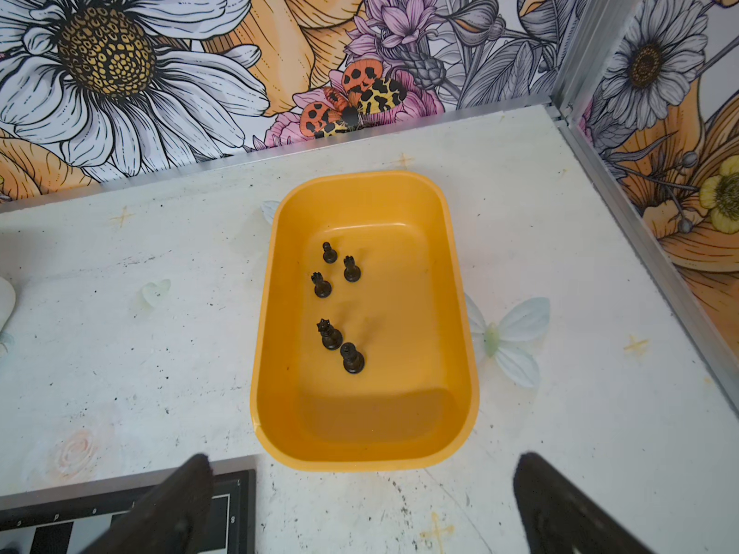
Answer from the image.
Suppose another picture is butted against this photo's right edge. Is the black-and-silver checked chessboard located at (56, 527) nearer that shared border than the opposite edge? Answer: No
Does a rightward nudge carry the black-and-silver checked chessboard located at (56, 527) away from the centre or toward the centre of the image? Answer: Toward the centre
